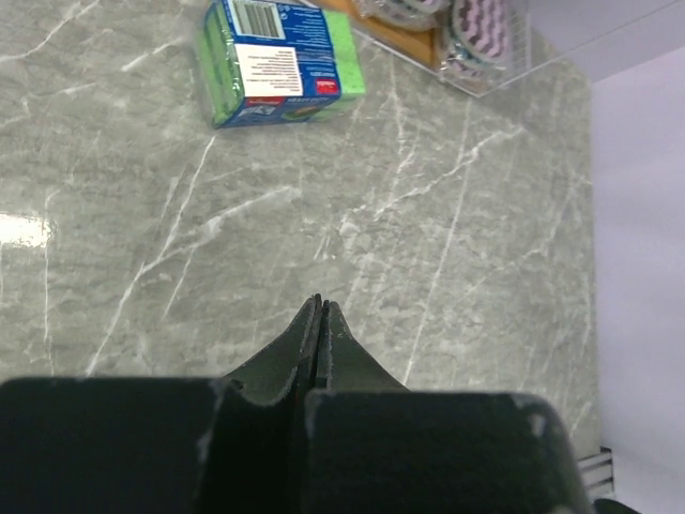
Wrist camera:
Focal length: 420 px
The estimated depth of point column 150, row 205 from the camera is 12.2 inches.
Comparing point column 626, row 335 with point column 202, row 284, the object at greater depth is point column 626, row 335.
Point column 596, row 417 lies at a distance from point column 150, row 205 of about 30.8 inches.
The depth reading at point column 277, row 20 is 12.3 inches.
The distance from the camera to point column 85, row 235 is 11.2 inches.
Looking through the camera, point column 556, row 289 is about 26.3 inches away.
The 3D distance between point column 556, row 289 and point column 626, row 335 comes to 7.5 inches.
